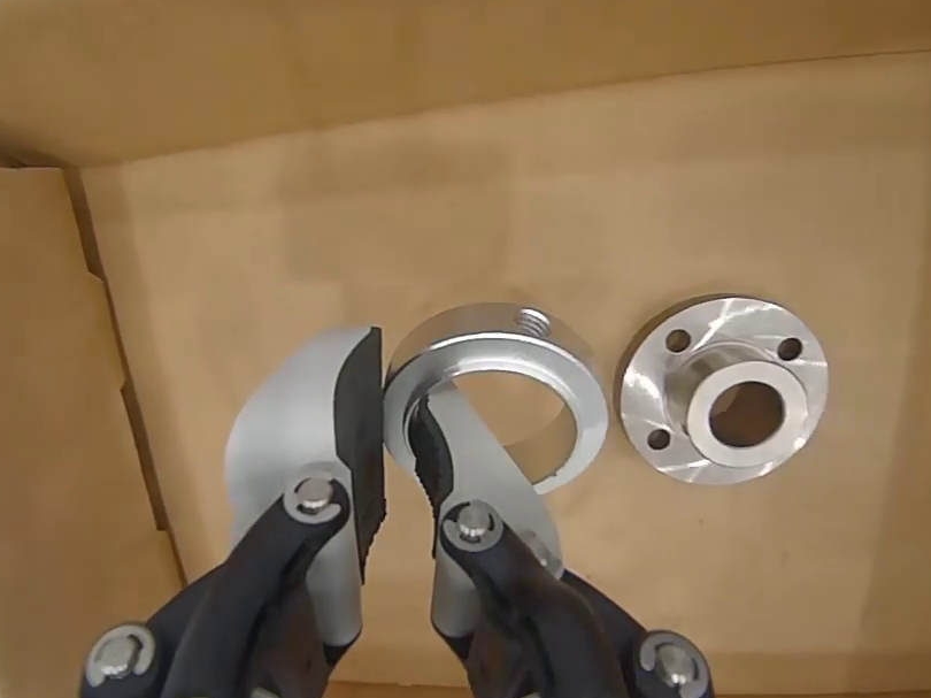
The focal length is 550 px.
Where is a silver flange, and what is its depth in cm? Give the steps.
Position in the image: (722, 393)
Opposite edges: (621, 390), (826, 390)
Apparent span = 826 − 621 = 205 px
Real span ≈ 5.7 cm
Depth = focal length × real span / apparent span = 550 × 5.7 / 205 = 15.3 cm
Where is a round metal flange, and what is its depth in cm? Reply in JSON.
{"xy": [513, 338], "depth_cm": 12.4}
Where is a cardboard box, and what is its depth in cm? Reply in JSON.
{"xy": [283, 56], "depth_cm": 12.7}
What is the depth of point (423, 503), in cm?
18.8
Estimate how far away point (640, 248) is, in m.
0.15
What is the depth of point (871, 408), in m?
0.15
